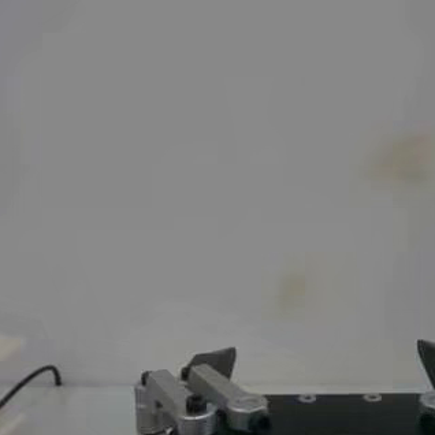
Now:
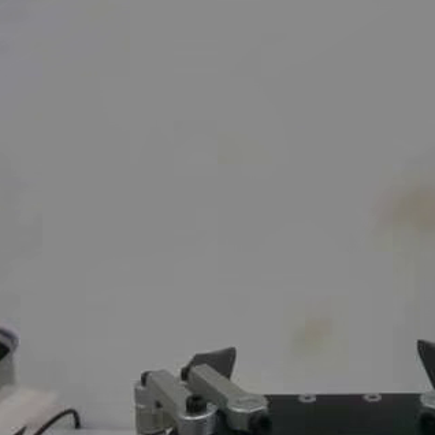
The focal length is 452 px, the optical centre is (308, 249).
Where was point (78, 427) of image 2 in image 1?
[58, 384]
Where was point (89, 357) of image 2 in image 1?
[67, 313]
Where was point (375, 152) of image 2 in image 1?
[361, 98]
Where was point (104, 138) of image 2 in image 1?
[75, 82]
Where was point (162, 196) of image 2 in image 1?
[138, 144]
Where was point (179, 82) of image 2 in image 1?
[153, 21]
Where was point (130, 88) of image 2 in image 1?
[101, 27]
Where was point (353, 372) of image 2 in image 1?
[337, 326]
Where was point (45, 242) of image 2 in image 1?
[16, 194]
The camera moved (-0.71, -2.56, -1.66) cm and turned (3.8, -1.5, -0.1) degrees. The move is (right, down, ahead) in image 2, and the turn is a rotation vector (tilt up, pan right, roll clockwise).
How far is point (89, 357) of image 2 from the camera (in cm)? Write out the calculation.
Same point in image 1: (67, 313)
Lens distortion: small
Without the rotation = (67, 313) rotated by (-3.8, 1.5, 0.1) degrees = (79, 342)
Shift in y = 342 - 357 = -15 px
Pixels from centre = 342 - 249 = 93 px
Depth = (focal length · move down - pixels from centre · move ahead) / shift = (452 · (-2.56) - 93 · (-1.66)) / (-15) = (-1157.12 - (-154.38)) / (-15) = -1002.74 / (-15) = 66.8 cm
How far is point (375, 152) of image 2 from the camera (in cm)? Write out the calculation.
Same point in image 1: (361, 98)
Lens distortion: small
Without the rotation = (361, 98) rotated by (-3.8, 1.5, 0.1) degrees = (372, 130)
Shift in y = 130 - 152 = -22 px
Pixels from centre = 130 - 249 = -119 px
Depth = (focal length · move down - pixels from centre · move ahead) / shift = (452 · (-2.56) - (-119) · (-1.66)) / (-22) = (-1157.12 - 197.54) / (-22) = -1354.66 / (-22) = 61.6 cm
